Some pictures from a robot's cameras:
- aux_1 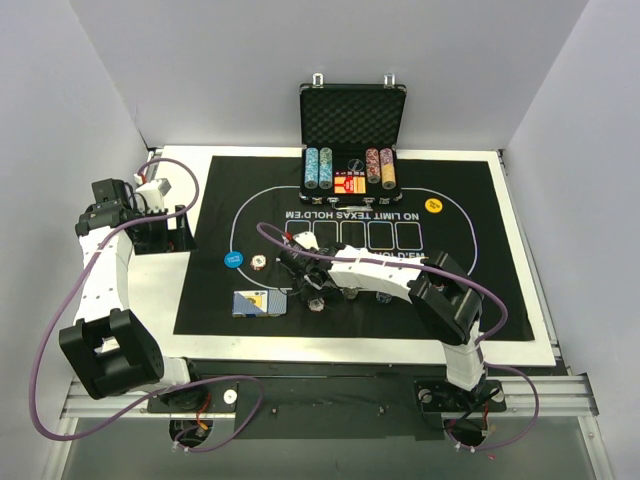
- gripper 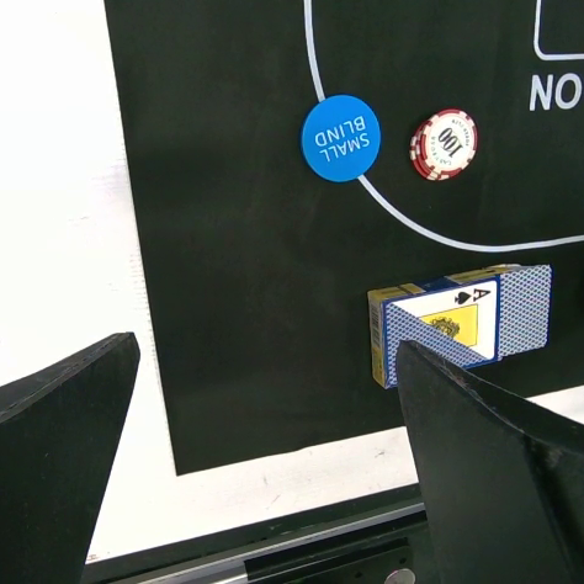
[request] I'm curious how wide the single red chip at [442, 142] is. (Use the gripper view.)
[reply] roughly 4.7 centimeters
